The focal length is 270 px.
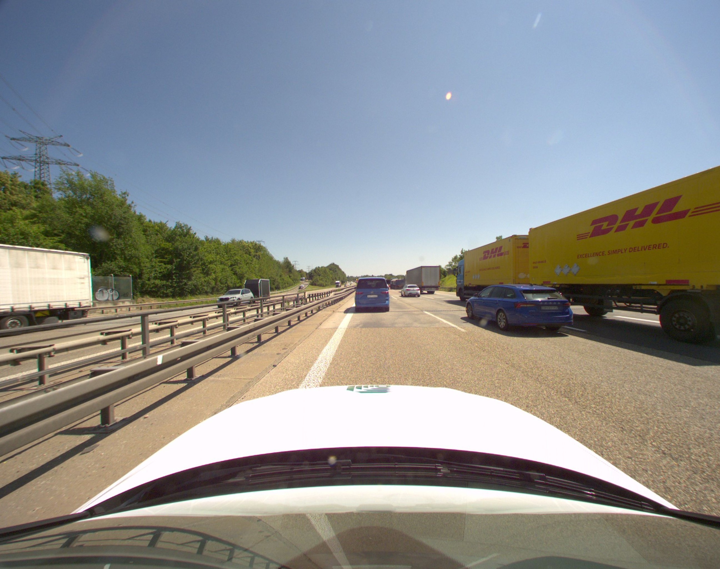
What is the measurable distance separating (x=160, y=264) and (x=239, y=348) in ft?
130

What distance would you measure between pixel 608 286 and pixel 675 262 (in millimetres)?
2662

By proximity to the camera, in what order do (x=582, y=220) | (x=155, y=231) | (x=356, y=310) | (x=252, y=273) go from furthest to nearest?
(x=252, y=273)
(x=155, y=231)
(x=356, y=310)
(x=582, y=220)

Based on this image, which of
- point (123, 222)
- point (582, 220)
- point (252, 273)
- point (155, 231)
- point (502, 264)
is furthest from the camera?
point (252, 273)

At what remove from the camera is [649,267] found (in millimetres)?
7351

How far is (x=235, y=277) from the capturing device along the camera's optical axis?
60.7 m

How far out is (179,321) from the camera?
691cm

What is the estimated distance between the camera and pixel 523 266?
1427 centimetres

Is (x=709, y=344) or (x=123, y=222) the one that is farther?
(x=123, y=222)

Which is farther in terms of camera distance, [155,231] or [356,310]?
[155,231]

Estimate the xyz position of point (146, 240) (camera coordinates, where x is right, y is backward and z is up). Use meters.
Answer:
(-29.74, -36.72, 5.72)

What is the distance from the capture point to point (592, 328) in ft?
27.8

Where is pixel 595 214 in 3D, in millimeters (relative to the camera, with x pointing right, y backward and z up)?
(7776, -9095, 2295)

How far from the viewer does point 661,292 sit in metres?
7.65

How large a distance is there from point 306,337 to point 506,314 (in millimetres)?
6044

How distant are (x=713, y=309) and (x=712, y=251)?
4.21 ft

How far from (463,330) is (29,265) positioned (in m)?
19.0

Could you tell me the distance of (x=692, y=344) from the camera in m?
6.30

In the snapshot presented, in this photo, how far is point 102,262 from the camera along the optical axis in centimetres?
1567

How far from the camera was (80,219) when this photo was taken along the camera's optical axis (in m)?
25.6

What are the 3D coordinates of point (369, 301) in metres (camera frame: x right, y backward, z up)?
(0.25, -13.93, -0.95)

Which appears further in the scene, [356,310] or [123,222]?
[123,222]

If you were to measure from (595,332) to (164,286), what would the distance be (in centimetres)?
4427
